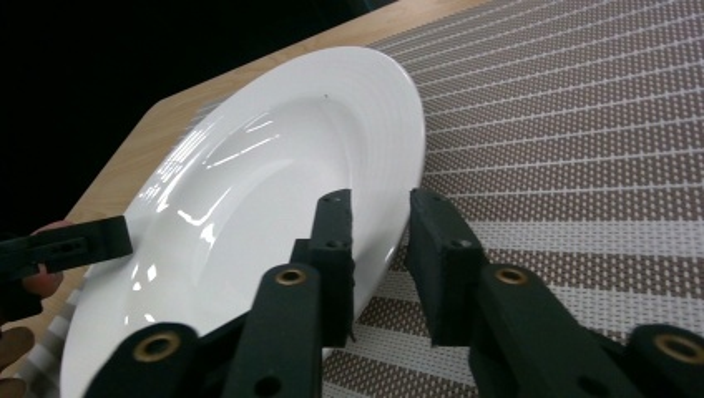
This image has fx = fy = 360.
Which is closer to the camera if you compare the spot at pixel 296,160 and the spot at pixel 676,209?
Answer:
the spot at pixel 676,209
Kindly provide the distance between the spot at pixel 296,160 and the spot at pixel 510,309. (Unit: metres)
Answer:
0.166 metres
How much more distant from the viewpoint is the spot at pixel 638,116 than the spot at pixel 269,286 (metres)?
Answer:
0.057 metres
i need the depth for the spot at pixel 467,300
(Unit: metres)
Answer:
0.076 metres
Distance from the spot at pixel 467,300 to the spot at pixel 693,155 (metres)?
Answer:
0.093 metres
